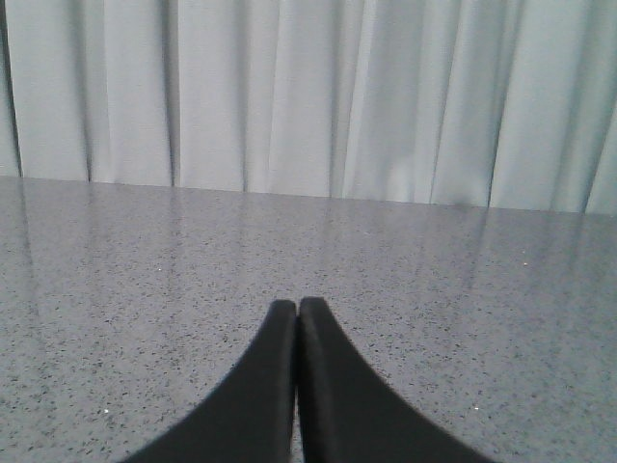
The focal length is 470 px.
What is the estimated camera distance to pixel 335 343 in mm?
92

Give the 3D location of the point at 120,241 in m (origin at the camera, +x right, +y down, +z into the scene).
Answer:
(-0.198, 0.034, 0.540)

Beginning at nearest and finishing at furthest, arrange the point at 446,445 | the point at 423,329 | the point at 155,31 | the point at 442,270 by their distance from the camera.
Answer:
the point at 446,445
the point at 423,329
the point at 442,270
the point at 155,31

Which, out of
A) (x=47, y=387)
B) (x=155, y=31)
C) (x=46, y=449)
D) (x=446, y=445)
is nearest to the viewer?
(x=446, y=445)

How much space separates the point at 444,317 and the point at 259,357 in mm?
359

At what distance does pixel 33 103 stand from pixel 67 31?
123 mm

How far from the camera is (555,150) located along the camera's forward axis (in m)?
0.744

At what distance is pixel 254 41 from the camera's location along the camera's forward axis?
28.62 inches

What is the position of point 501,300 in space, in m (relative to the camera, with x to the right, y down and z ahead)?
(0.193, 0.084, 0.451)

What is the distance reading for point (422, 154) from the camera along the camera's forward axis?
76.9 centimetres

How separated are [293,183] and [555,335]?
46.0 cm

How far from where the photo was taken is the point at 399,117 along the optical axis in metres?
0.749

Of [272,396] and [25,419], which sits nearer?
[272,396]

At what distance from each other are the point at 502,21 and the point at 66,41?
0.655m

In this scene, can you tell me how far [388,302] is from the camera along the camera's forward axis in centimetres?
43.4

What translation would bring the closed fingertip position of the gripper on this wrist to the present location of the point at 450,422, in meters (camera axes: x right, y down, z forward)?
(0.093, 0.097, 0.170)

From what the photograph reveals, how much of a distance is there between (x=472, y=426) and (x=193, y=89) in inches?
23.76

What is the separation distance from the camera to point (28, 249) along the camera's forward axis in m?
0.504

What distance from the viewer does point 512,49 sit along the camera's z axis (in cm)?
73.2

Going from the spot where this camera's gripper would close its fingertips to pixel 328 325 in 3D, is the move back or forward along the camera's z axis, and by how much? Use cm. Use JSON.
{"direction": "back", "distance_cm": 2.0}

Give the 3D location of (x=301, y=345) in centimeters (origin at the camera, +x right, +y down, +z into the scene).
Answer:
(0.1, 2.7, 9.6)

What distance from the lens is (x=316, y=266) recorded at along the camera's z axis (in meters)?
0.501

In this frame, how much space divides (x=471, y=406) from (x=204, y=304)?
22.2cm

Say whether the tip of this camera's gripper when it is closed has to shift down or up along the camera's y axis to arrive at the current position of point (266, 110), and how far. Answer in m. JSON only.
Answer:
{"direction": "up", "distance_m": 0.189}

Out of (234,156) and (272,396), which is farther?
(234,156)

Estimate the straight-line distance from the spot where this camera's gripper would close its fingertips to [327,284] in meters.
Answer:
0.347
